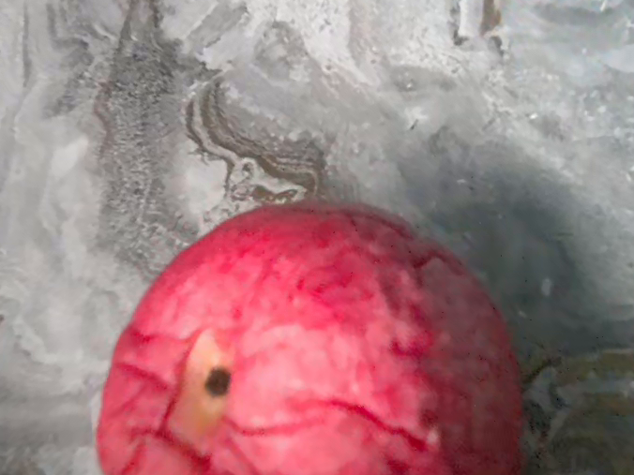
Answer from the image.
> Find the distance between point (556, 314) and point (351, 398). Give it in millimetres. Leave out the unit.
71
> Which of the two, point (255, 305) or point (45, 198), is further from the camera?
point (45, 198)
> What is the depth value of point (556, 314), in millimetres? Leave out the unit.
133
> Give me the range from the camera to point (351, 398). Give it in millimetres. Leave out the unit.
79
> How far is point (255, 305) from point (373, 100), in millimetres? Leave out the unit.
93
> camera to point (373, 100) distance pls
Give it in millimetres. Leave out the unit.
165
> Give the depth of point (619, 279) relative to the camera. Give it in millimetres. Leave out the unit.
130
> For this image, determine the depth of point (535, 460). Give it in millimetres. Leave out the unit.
126
